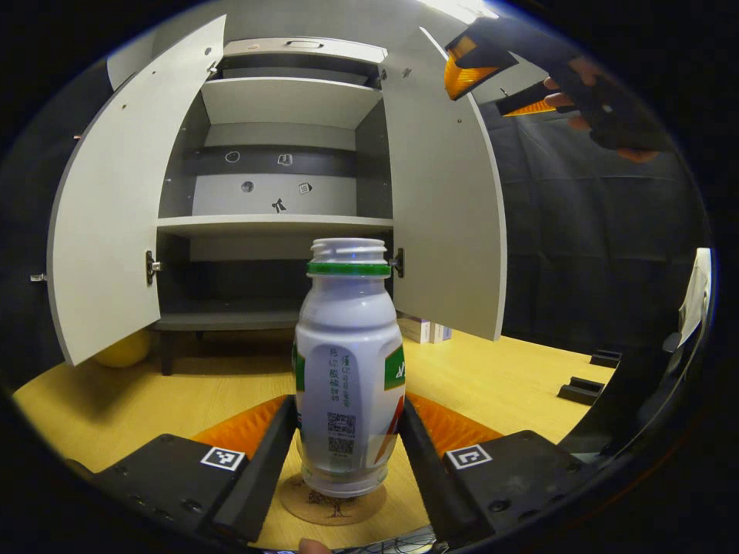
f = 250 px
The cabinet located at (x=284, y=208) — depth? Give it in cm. Maybe 67.1 cm.
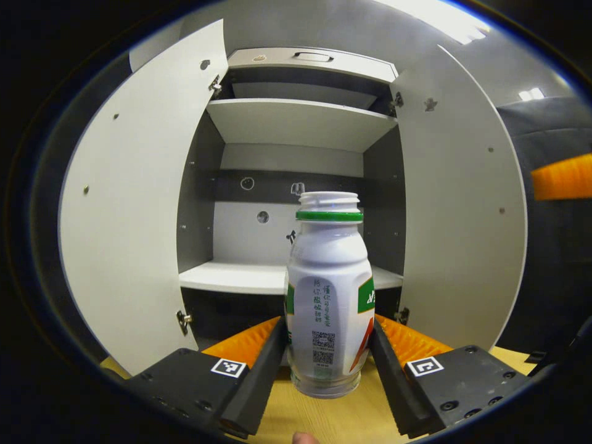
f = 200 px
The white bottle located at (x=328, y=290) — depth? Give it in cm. Maybe 9.1 cm.
